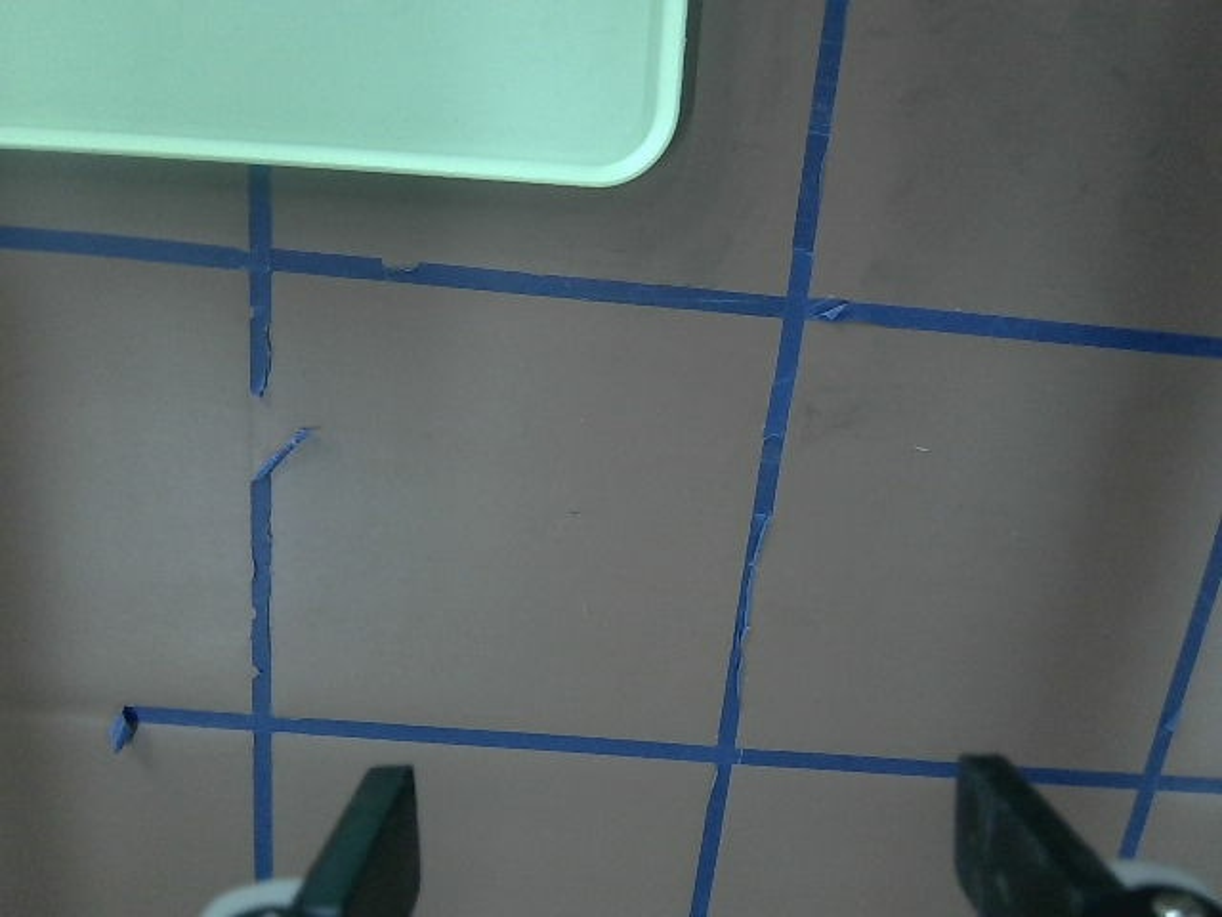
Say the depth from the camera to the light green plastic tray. about 379 mm
